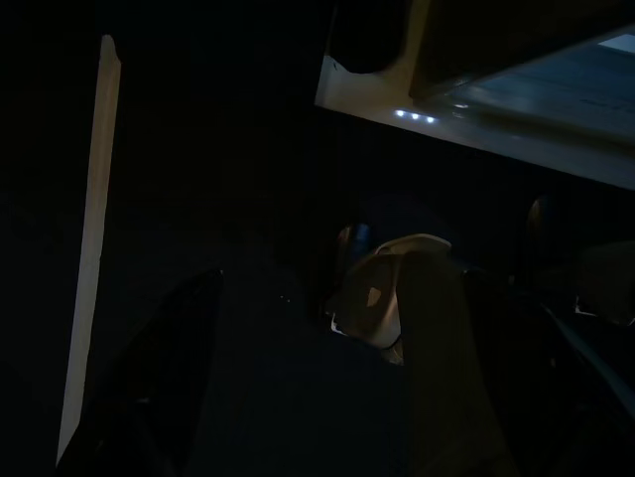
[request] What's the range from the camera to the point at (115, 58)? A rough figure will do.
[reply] 59 centimetres
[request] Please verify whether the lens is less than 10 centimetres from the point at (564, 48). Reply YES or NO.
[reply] NO
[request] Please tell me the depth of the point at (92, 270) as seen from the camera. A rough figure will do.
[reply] 66 centimetres
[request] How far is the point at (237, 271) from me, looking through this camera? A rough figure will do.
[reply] 67 centimetres
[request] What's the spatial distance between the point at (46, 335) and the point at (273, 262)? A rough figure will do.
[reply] 40 centimetres
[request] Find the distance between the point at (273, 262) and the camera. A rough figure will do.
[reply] 67 centimetres
